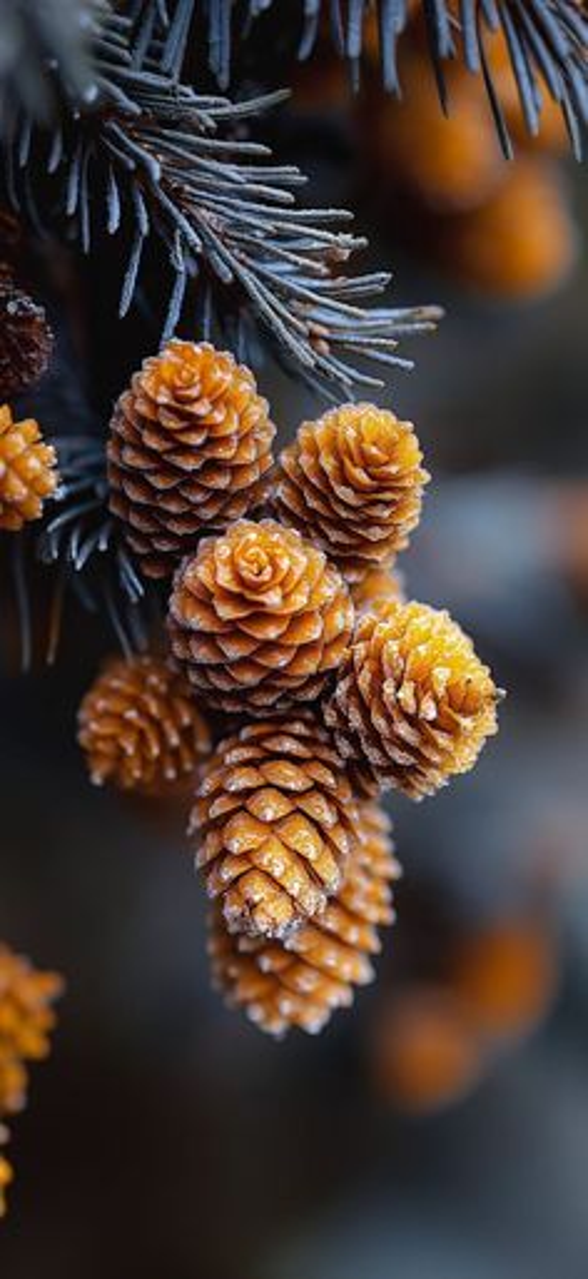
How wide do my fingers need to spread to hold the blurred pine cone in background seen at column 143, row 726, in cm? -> ~3cm
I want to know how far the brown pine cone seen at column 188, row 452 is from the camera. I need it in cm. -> ~41cm
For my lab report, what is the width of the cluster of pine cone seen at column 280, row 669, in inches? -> ~3in
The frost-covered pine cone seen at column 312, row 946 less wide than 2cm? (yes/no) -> no
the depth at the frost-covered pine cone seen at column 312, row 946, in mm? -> ~436mm
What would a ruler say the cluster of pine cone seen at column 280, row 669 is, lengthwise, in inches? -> ~5in
